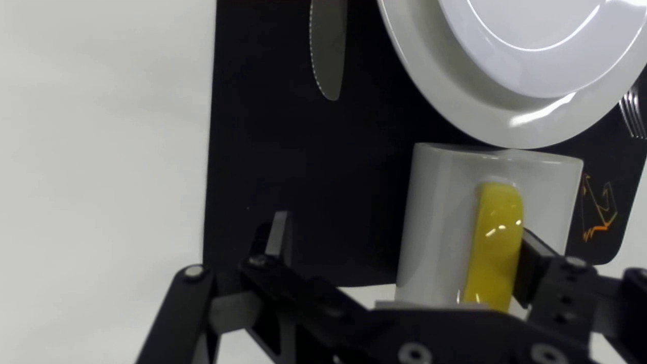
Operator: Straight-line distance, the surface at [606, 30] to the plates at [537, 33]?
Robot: About 5.1 centimeters apart.
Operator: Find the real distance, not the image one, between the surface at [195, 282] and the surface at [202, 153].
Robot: 9.6 centimeters or so.
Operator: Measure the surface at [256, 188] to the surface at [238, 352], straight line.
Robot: Around 10.4 centimeters, point to point.
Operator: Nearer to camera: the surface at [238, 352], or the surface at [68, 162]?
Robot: The closer one is the surface at [68, 162].
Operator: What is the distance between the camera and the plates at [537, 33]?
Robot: Depth: 22.0 centimeters.
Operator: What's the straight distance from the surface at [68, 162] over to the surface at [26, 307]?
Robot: About 7.5 centimeters.
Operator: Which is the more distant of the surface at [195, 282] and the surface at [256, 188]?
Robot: The surface at [256, 188] is farther.
